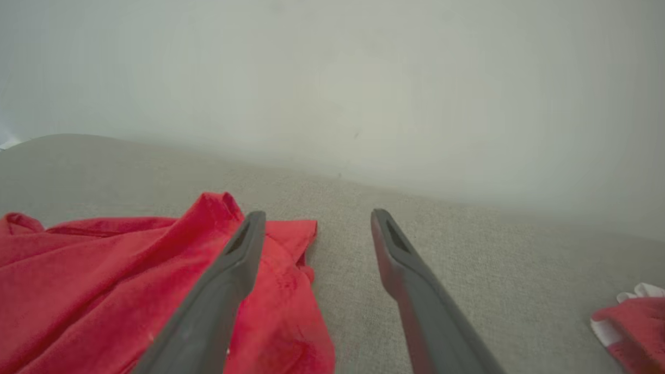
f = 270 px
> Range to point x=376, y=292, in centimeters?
approximately 19.6 cm
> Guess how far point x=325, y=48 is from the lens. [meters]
approximately 0.375 m
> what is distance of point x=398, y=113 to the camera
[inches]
approximately 15.3 in
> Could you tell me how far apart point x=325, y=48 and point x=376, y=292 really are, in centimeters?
approximately 32.4 cm
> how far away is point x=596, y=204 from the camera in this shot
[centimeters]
approximately 35.9 cm
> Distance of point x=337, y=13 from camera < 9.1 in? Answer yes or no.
no
